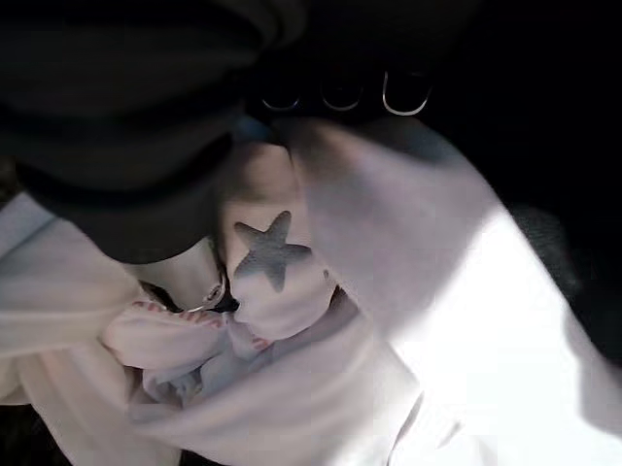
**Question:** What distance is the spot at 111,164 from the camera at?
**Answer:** 2.5 inches.

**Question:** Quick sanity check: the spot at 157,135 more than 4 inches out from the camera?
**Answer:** No.

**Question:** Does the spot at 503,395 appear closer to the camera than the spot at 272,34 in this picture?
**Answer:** No.

